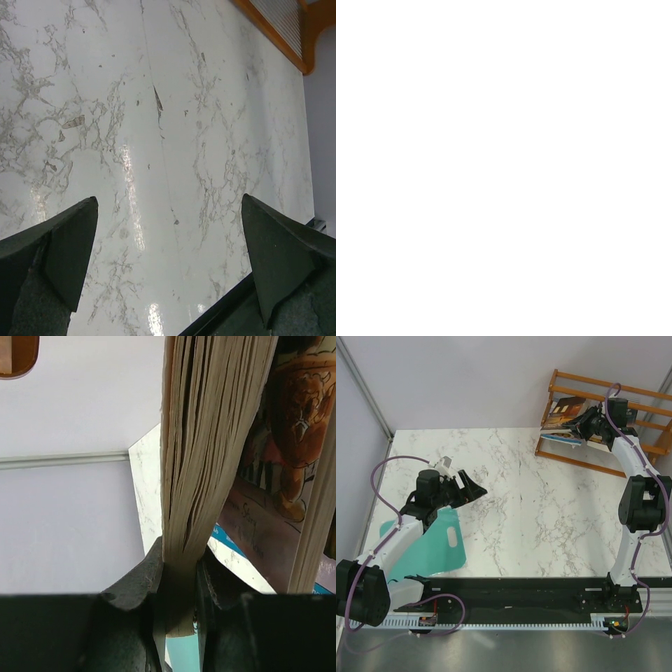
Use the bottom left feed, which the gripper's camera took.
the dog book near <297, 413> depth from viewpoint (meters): 0.097
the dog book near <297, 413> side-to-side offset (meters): 0.042 right
